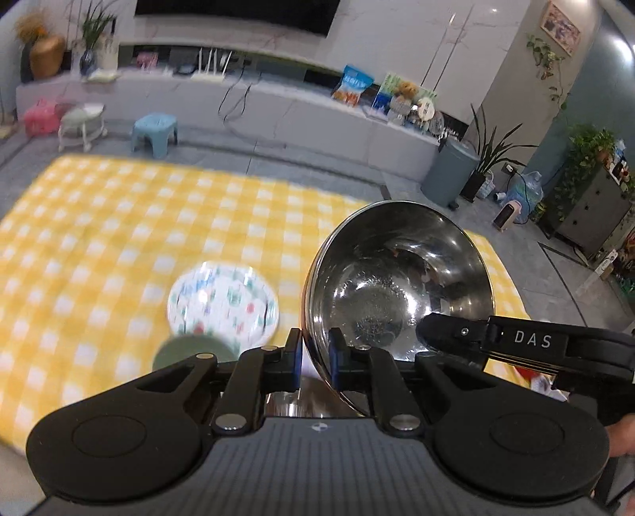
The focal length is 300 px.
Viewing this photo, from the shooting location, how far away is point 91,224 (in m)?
0.385

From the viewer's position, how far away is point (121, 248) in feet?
1.244

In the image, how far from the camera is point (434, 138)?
1.735 metres

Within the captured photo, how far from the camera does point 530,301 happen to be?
54.77 inches

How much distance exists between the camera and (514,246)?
1.786 meters

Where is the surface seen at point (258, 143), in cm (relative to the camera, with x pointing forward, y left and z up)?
(159.3, 35.8, 69.5)

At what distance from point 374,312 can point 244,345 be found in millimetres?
210

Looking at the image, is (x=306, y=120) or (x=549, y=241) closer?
(x=306, y=120)

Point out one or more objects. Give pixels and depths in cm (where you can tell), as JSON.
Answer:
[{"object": "blue stool", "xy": [155, 129], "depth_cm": 114.1}, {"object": "steel bowl", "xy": [397, 286], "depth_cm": 19.9}, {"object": "yellow checked tablecloth", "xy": [99, 246], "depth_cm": 36.6}, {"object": "white patterned plate", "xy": [222, 305], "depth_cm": 37.3}, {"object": "small green dish", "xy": [190, 351]}, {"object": "grey bin", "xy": [453, 174], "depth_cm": 161.6}]

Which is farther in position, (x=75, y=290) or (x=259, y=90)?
(x=259, y=90)

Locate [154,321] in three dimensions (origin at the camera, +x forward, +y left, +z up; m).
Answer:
(0.329, 0.209, -0.072)

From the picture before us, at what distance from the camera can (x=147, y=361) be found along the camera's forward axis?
293 millimetres

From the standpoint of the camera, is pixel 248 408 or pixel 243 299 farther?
pixel 243 299

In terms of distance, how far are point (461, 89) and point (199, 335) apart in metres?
2.145

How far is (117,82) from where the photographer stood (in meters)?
1.188

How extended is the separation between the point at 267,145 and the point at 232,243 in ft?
4.366

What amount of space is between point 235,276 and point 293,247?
12.4 cm

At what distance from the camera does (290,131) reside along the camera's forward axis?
160.3 centimetres
